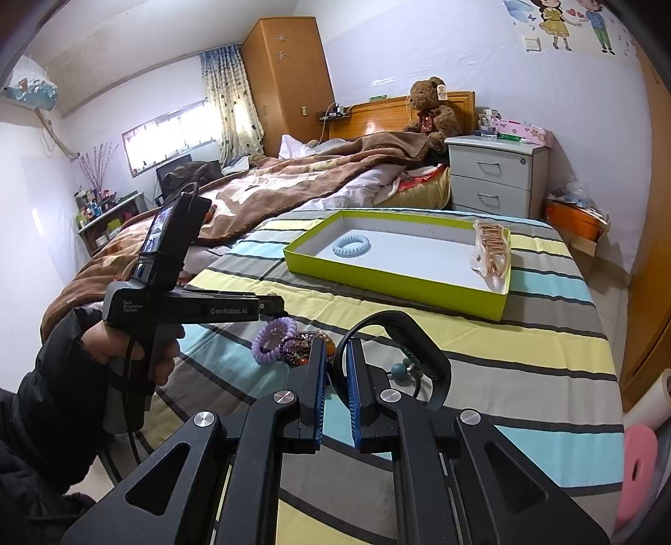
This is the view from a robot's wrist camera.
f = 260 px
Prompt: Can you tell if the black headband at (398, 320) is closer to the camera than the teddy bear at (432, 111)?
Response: Yes.

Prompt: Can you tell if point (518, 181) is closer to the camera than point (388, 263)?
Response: No.

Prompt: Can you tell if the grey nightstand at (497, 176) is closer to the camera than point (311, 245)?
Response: No.

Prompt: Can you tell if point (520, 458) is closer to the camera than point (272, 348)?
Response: Yes.

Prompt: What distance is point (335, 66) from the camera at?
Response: I'd estimate 1778 millimeters.

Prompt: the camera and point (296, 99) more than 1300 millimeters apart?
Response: Yes.

